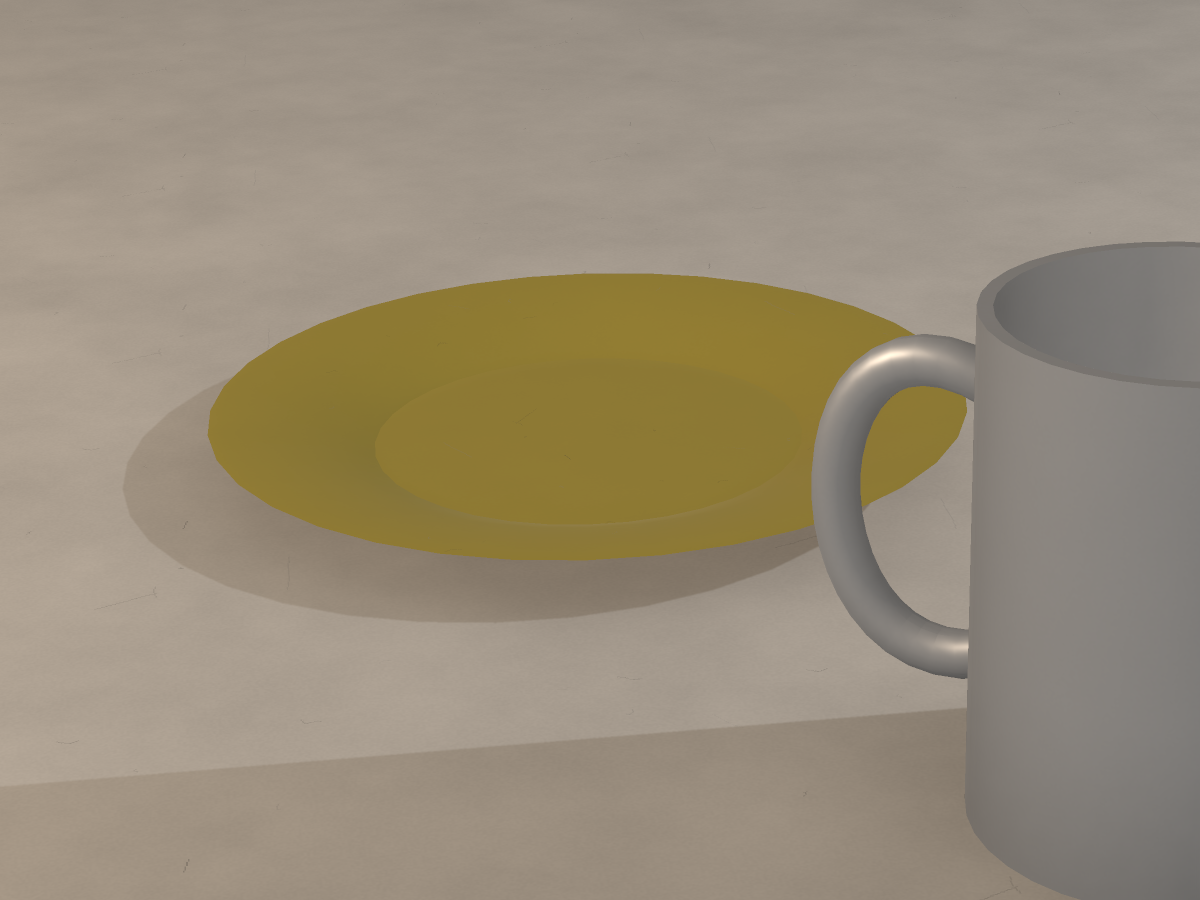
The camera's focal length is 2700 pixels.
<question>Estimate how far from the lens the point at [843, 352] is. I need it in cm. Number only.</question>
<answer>72.8</answer>
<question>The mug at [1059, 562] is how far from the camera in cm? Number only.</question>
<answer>47.6</answer>
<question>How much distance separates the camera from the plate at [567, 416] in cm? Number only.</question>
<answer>71.2</answer>
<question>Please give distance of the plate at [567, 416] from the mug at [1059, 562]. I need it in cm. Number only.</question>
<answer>25.4</answer>
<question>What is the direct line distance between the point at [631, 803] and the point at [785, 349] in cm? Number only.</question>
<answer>22.8</answer>
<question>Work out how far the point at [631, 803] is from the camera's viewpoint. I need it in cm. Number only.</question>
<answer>53.6</answer>
